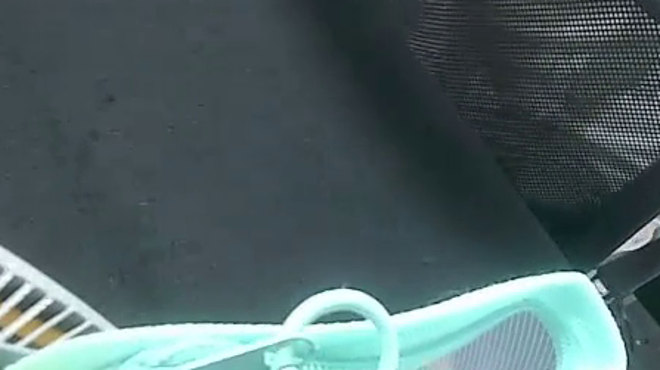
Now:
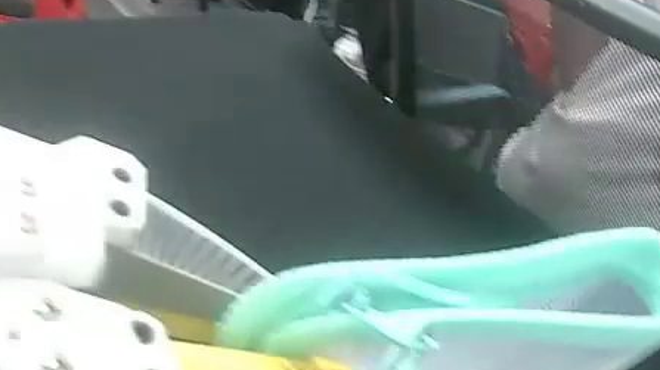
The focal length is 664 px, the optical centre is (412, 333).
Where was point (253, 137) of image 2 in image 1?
[176, 0]
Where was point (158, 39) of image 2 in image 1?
out of view
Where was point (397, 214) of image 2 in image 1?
[330, 134]
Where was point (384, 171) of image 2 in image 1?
[325, 77]
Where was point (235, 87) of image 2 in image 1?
out of view
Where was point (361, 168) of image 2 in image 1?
[298, 68]
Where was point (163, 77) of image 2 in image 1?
out of view
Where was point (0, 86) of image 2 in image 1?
out of view
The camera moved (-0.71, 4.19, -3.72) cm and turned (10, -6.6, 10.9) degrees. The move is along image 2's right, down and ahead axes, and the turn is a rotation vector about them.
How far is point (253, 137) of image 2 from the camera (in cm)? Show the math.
Match in image 1: (176, 0)
Lens distortion: small
Without the rotation = (176, 0) rotated by (-10, 6.6, -10.9) degrees = (228, 181)
Disparity in y = 181 - 137 = 44 px
Pixels from centre = 181 - 333 = -152 px
Depth = (focal length * move down - pixels from centre * move ahead) / disparity = (664 * 4.19 - (-152) * (-3.72)) / 44 = (2782.16 - 565.44) / 44 = 2216.72 / 44 = 50.4 cm
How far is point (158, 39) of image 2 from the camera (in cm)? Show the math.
Match in image 1: out of view, so can't triangulate
Depth ~ 56.4 cm
